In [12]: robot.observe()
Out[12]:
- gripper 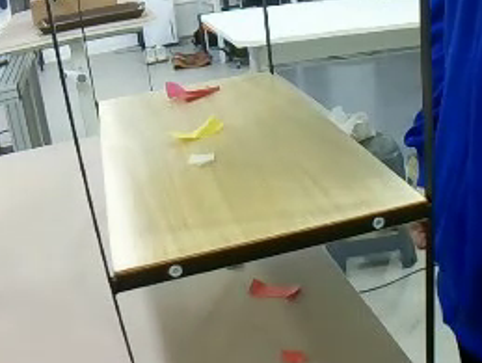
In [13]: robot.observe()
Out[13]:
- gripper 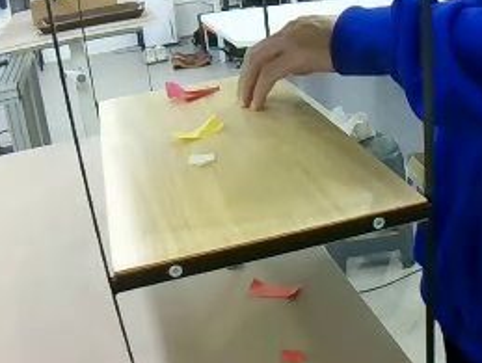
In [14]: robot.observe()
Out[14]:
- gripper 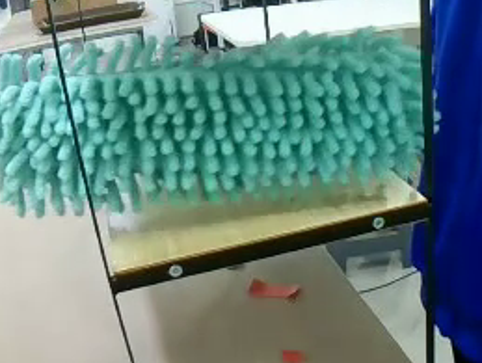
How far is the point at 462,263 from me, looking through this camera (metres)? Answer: 0.575 m
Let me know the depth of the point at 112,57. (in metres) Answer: 0.402 m
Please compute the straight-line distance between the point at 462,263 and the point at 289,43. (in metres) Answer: 0.289 m
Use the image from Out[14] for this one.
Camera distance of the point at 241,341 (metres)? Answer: 0.573 m
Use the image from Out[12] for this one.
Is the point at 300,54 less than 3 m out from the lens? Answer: yes
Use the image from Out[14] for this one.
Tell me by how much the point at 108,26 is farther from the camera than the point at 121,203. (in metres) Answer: 1.970 m
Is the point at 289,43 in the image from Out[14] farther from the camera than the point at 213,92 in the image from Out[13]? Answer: no
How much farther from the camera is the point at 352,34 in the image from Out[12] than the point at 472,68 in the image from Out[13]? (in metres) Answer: 1.450 m
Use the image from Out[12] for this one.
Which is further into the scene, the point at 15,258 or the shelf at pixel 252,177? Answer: the point at 15,258
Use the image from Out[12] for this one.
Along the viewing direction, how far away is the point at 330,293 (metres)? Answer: 0.626 m
